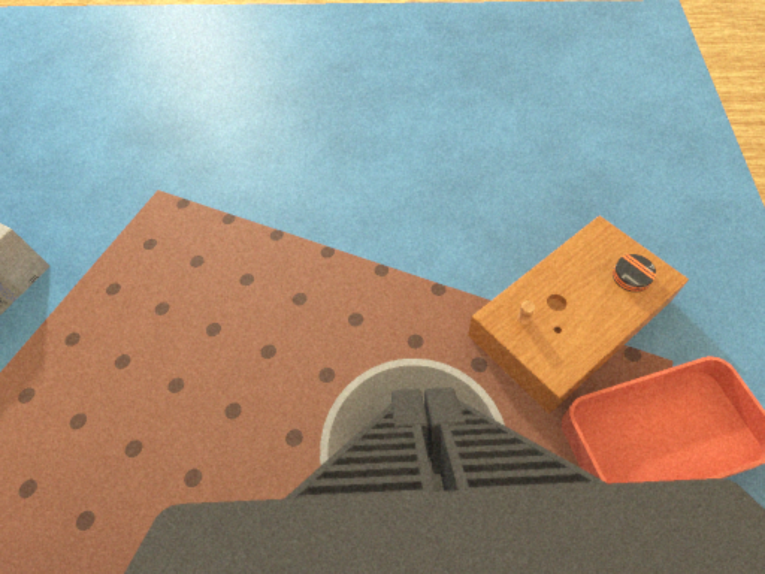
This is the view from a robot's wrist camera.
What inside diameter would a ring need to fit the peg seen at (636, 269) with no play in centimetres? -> 2.1
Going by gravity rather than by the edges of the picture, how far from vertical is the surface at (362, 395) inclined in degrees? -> 8
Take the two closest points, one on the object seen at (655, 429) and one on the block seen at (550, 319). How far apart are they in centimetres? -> 0.5
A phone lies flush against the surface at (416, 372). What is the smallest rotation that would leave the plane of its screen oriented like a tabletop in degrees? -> 82
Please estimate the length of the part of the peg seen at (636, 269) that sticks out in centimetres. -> 0.8
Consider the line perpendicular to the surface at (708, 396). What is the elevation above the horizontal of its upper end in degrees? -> 90
